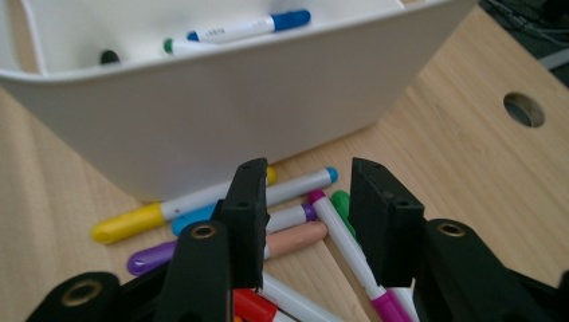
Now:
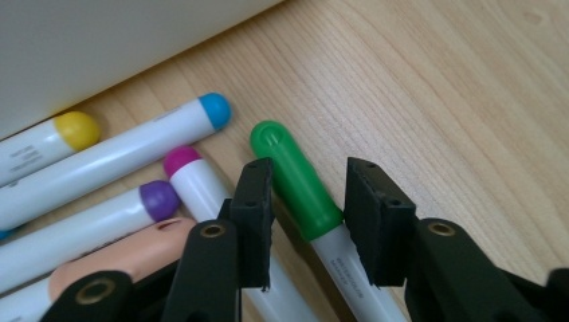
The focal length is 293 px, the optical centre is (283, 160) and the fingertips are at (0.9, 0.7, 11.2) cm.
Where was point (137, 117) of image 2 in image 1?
[291, 175]
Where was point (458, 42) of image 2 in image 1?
[441, 157]
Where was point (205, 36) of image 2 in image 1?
[324, 140]
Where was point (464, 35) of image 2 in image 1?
[444, 154]
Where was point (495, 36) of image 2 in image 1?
[459, 157]
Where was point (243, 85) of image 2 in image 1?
[340, 165]
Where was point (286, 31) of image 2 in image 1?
[361, 143]
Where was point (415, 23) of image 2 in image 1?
[420, 145]
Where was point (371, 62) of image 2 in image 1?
[400, 162]
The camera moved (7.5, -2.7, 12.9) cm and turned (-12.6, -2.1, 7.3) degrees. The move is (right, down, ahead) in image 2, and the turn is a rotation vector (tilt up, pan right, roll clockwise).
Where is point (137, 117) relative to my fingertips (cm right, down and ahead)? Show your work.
Match in image 1: (291, 175)
Lens distortion: small
With the camera's turn undone = (291, 175) rotated by (12.6, 2.1, -7.3) degrees = (300, 108)
Disparity in x = 300 - 137 = 163 px
Pixels from centre = 300 - 283 = 17 px
Depth = (focal length * move right - pixels from centre * move ahead) / disparity = (293 * 7.5 - 17 * 12.9) / 163 = (2197.5 - 219.3) / 163 = 1978.2 / 163 = 12.1 cm
Right of the camera = (x - centre x) * depth / focal length = (137 - 283) * 12.1 / 293 = -6.0 cm
Down from the camera = (y - centre y) * depth / focal length = (117 - 160) * 12.1 / 293 = -1.8 cm
From the fingertips = (right, down, depth) - fingertips = (-6.0, -1.8, 12.1) - (0.9, 0.7, 11.2) = (-6.9, -2.5, 0.9) cm
Is that point where the fingertips would close? no
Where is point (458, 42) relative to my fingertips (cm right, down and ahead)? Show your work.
Match in image 1: (441, 157)
Lens distortion: small, but there's too little parallax to triangulate reliably
Estimated depth ≈ 14.0 cm
Right of the camera = (x - centre x) * depth / focal length = (458 - 283) * 14.0 / 293 = 8.4 cm
Down from the camera = (y - centre y) * depth / focal length = (42 - 160) * 14.0 / 293 = -5.6 cm
From the fingertips = (right, down, depth) - fingertips = (8.4, -5.6, 14.0) - (0.9, 0.7, 11.2) = (7.5, -6.3, 2.8) cm
Is that point where the fingertips would close? no
